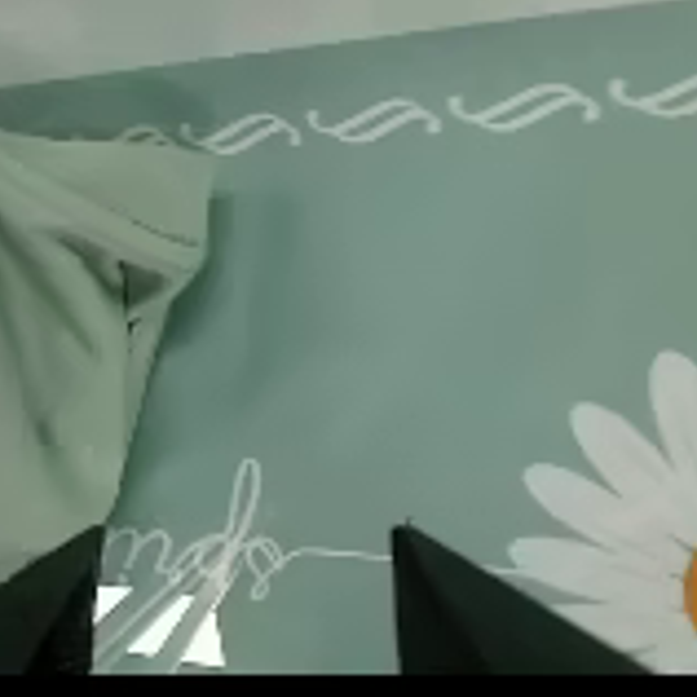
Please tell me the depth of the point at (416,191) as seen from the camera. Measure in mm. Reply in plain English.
Looks like 260 mm.
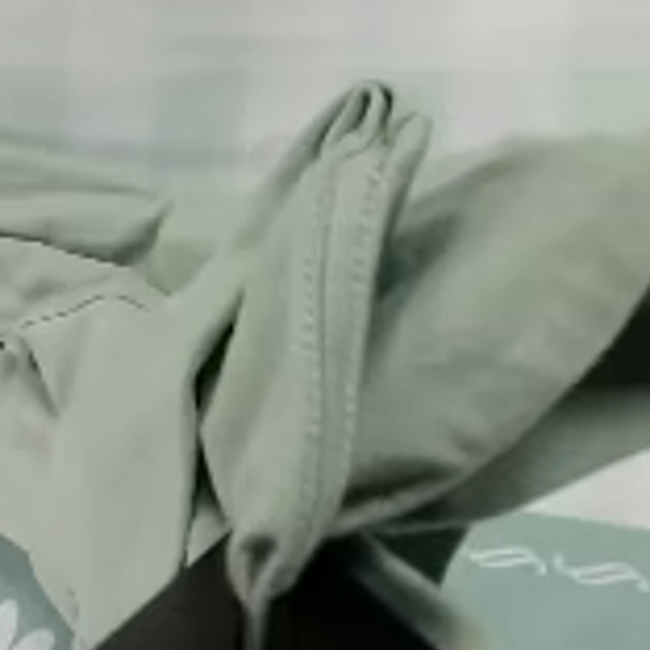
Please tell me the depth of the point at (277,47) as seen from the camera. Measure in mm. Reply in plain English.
Looks like 375 mm.
